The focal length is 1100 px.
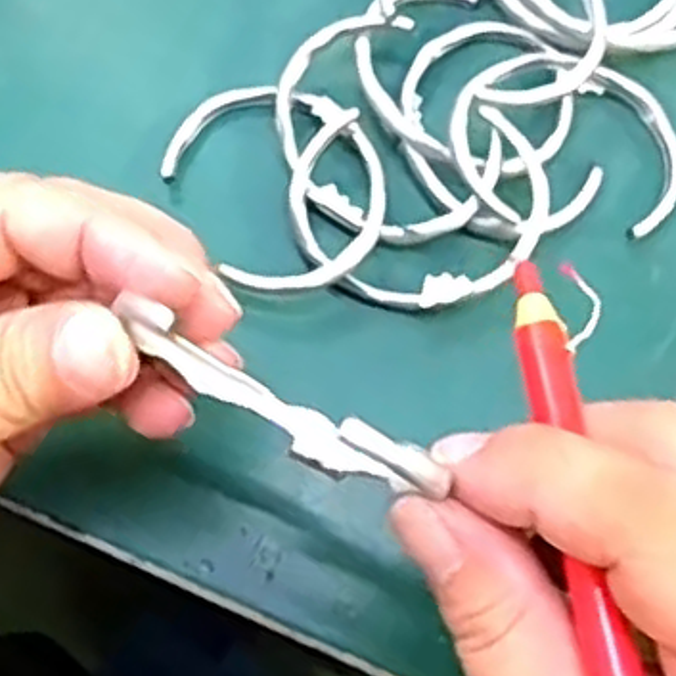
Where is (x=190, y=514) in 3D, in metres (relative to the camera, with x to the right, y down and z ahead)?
(-0.037, 0.044, 0.286)

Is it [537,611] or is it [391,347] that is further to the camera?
[391,347]

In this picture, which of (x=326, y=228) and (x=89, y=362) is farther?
(x=326, y=228)

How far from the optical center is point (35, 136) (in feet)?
1.045

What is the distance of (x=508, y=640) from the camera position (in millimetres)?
195

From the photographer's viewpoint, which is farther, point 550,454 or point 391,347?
point 391,347

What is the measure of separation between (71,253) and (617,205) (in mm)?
164

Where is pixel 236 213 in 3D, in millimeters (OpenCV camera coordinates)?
(-28, -35, 305)

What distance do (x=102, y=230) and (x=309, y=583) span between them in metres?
0.115

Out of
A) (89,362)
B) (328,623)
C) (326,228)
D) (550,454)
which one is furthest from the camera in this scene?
(326,228)

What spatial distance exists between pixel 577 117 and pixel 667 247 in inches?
1.78

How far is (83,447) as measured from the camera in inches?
11.37

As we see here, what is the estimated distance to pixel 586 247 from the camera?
30.3 cm

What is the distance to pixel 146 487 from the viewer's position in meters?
0.288

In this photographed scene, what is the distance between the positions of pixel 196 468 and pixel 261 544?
26 millimetres

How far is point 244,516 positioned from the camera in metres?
0.287

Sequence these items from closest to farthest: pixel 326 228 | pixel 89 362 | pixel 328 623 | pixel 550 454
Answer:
pixel 550 454 → pixel 89 362 → pixel 328 623 → pixel 326 228

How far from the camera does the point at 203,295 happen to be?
21.7 cm

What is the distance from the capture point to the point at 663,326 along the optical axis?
29.8 cm

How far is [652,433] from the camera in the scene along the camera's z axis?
0.658 ft

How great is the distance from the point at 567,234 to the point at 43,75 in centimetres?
16.0

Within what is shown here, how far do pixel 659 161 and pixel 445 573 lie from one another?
6.39 inches

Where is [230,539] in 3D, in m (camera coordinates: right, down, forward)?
(-0.027, 0.050, 0.284)
